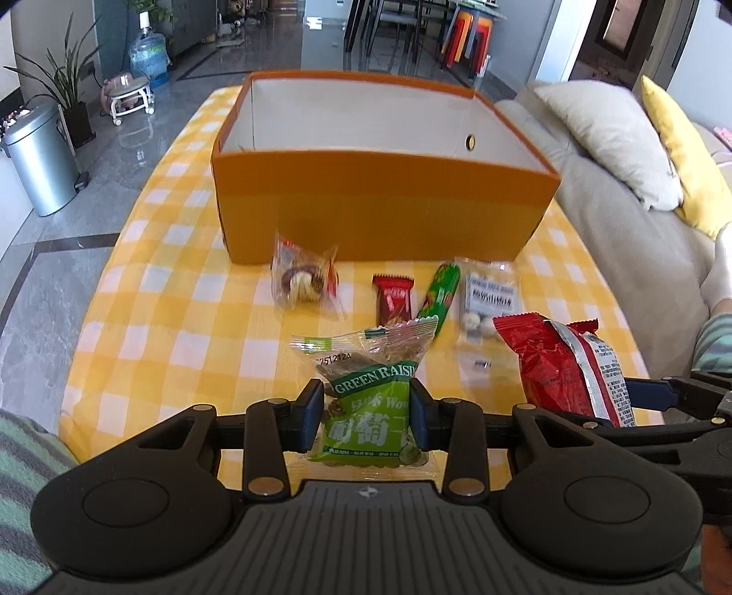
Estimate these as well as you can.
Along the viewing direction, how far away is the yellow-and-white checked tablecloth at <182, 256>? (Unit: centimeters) 28.6 cm
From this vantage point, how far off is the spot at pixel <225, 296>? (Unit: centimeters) 27.0 cm
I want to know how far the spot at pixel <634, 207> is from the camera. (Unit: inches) 20.0 in
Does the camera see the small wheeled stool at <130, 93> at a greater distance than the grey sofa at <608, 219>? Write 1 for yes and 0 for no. 1
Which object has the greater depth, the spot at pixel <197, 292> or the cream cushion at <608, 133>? the cream cushion at <608, 133>
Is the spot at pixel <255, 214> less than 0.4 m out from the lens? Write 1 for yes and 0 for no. 1
